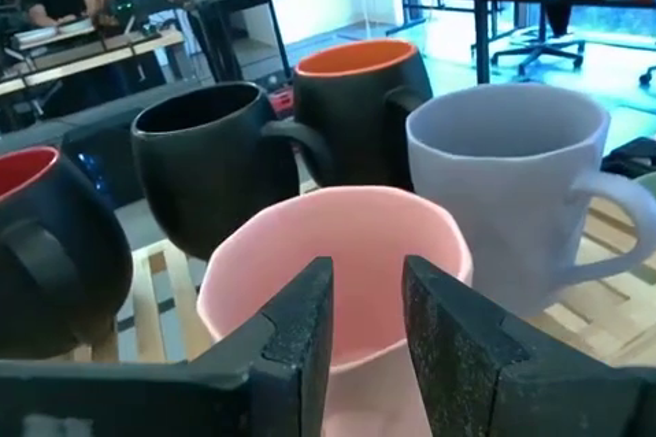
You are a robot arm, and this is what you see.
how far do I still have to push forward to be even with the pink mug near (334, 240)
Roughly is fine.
Roughly 6cm ahead of the tips.
